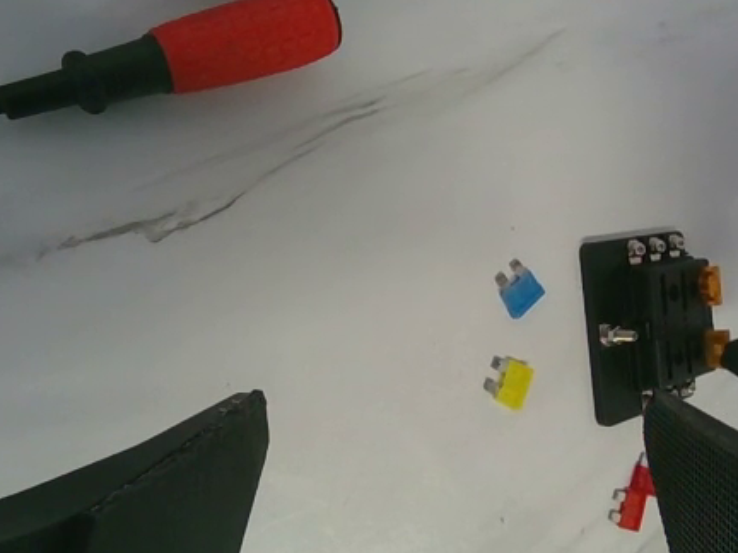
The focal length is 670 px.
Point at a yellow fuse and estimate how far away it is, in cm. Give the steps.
Pixel: (509, 390)
Opposite edges: (500, 401), (515, 360)
Size in pixels = √((515 − 500)² + (401 − 360)²) = 44 px
Physical size ≈ 1.8 cm
Depth = focal length × physical size ÷ size in pixels = 670 × 1.8 ÷ 44 = 27.4 cm
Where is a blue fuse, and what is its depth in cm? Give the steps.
Pixel: (520, 291)
Opposite edges: (500, 271), (532, 307)
Size in pixels = √((532 − 500)² + (307 − 271)²) = 48 px
Physical size ≈ 2.1 cm
Depth = focal length × physical size ÷ size in pixels = 670 × 2.1 ÷ 48 = 29.3 cm
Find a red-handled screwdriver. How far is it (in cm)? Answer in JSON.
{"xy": [246, 40], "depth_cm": 19.4}
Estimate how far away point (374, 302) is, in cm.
24.2
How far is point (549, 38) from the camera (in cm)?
28.8
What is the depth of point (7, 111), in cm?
17.1
